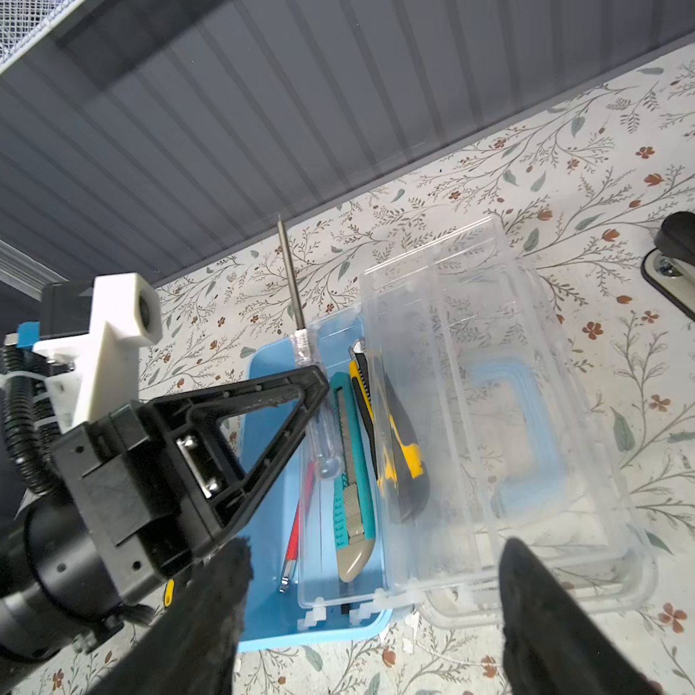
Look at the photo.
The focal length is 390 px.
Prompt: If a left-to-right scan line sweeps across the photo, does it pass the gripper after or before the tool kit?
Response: after

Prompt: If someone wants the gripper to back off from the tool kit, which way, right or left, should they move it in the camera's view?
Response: right

